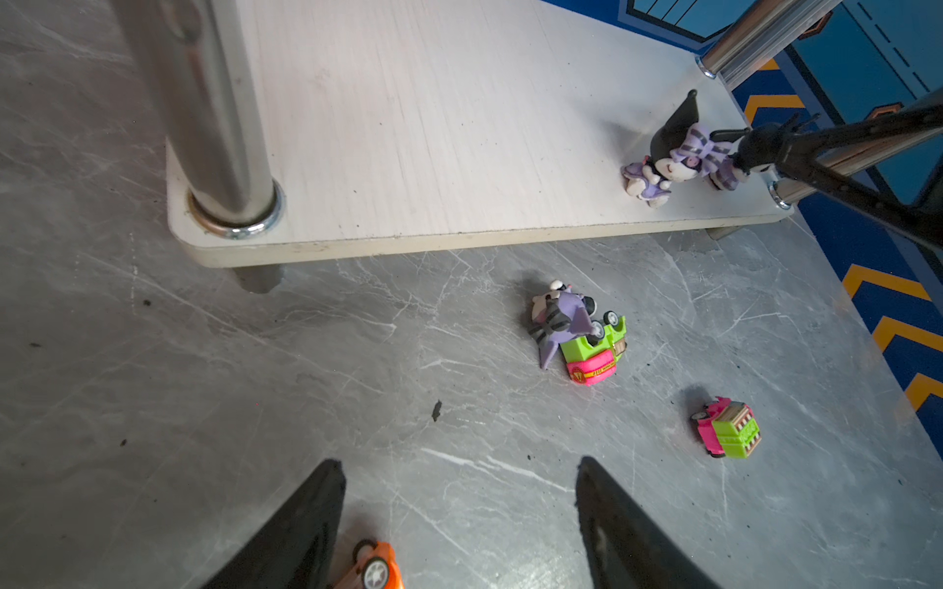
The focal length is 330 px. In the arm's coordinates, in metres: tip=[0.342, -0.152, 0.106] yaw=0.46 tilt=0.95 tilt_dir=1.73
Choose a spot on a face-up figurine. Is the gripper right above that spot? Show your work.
Face-up figurine: pixel (685, 152)
Going straight down, the gripper lands at: (386, 465)
Error right in the image ~ 0.141 m
Error up in the image ~ 0.157 m
Image right, in the arm's axes = (cos(yaw), sin(yaw)) = (cos(0.46), sin(0.46)) = (0.896, 0.444)
Image up, in the arm's axes = (-sin(yaw), cos(yaw)) = (-0.444, 0.896)
Move = error right * image right + error up * image up = 0.141 * (0.896, 0.444) + 0.157 * (-0.444, 0.896) = (0.057, 0.203) m
Goal = tip + move = (0.342, -0.152) + (0.057, 0.203) = (0.399, 0.051) m
Distance to move = sqrt(0.057**2 + 0.203**2) = 0.211 m
Lined up (within 0.02 m)? 0.211 >= 0.02, so no
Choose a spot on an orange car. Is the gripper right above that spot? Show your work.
Orange car: pixel (374, 559)
Going straight down, the gripper lands at: (386, 465)
Error right in the image ~ -0.007 m
Error up in the image ~ -0.031 m
Image right, in the arm's axes = (cos(yaw), sin(yaw)) = (cos(0.46), sin(0.46)) = (0.896, 0.444)
Image up, in the arm's axes = (-sin(yaw), cos(yaw)) = (-0.444, 0.896)
Move = error right * image right + error up * image up = -0.007 * (0.896, 0.444) + (-0.031) * (-0.444, 0.896) = (0.007, -0.031) m
Goal = tip + move = (0.342, -0.152) + (0.007, -0.031) = (0.349, -0.183) m
Distance to move = sqrt(0.007**2 + (-0.031)**2) = 0.032 m
Lined up (within 0.02 m)? 0.032 >= 0.02, so no
